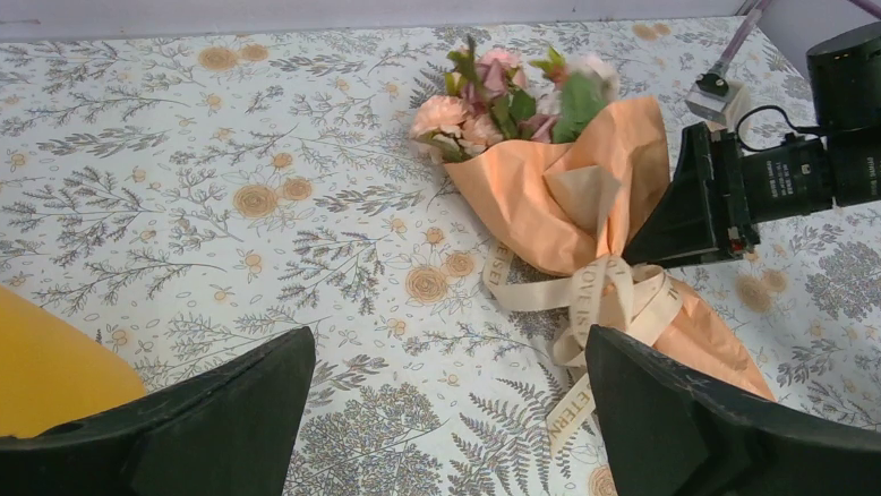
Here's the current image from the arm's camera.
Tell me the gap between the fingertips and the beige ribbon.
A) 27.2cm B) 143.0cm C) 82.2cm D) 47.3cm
A
